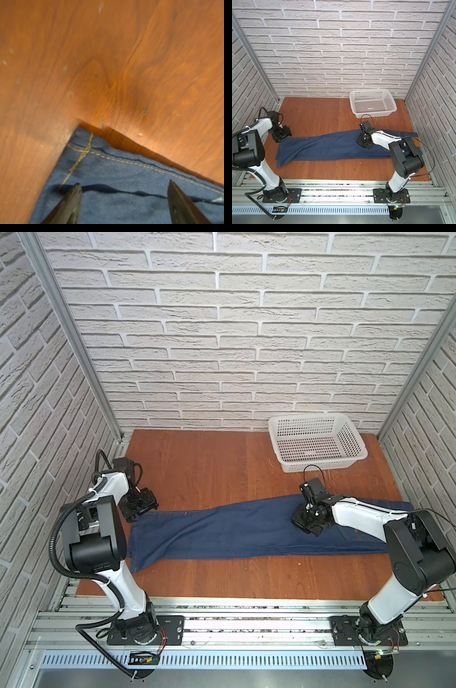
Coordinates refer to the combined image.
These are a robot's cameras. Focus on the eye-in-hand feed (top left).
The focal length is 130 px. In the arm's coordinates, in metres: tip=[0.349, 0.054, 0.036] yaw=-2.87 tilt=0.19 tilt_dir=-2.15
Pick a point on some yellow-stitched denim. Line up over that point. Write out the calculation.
Yellow-stitched denim: at (114, 174)
Spot straight below the gripper: (120, 164)
Gap right in the picture ≈ -0.006 m
Gap up in the picture ≈ -0.011 m
Picture right, in the arm's axes = (cos(yaw), sin(yaw)) = (cos(-2.87), sin(-2.87)) = (-0.963, -0.268)
Picture up, in the arm's axes = (-sin(yaw), cos(yaw)) = (0.268, -0.963)
Move = gap right · picture right + gap up · picture up = -0.006 · (-0.963, -0.268) + (-0.011) · (0.268, -0.963) = (0.003, 0.012) m
New position = tip + move = (0.349, 0.054) + (0.003, 0.012) = (0.352, 0.066) m
Length of the move = √(0.003² + 0.012²) = 0.012 m
Lined up before the move (within 0.02 m)? 0.012 < 0.02, so yes
